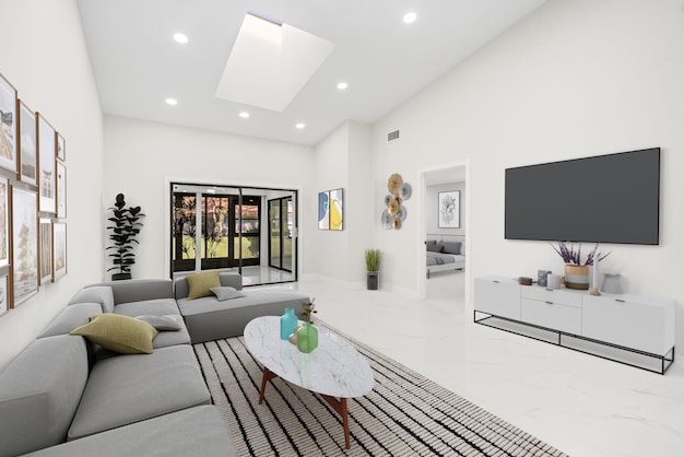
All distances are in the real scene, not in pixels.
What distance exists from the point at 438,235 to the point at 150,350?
853 centimetres

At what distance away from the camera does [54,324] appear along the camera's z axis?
6.27 ft

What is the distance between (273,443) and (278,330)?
0.83m

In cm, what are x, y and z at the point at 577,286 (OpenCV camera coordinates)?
(238, 59, 305)

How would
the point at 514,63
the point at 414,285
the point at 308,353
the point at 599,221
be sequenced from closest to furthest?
1. the point at 308,353
2. the point at 599,221
3. the point at 514,63
4. the point at 414,285

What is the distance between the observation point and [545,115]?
3481mm

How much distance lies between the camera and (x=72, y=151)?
113 inches

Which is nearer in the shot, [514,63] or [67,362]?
[67,362]

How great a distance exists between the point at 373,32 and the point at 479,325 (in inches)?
151

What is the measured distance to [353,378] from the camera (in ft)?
5.66

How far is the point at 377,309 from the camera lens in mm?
4475

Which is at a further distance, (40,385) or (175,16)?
(175,16)

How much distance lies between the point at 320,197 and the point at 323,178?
422 millimetres

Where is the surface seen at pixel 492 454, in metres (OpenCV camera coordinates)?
(0.81, 1.21, 1.62)

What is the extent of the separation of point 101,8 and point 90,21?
29 centimetres

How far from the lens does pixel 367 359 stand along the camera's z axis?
2762 millimetres

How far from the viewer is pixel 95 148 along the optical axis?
13.8 feet

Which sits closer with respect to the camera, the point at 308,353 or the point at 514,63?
the point at 308,353

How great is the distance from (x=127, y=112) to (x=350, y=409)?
5840 mm

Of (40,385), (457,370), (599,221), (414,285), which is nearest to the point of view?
(40,385)

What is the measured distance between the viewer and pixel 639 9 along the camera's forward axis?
282 cm

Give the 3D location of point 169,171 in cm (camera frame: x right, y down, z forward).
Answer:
(-324, -108, 568)

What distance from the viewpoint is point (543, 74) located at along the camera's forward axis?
3.51m
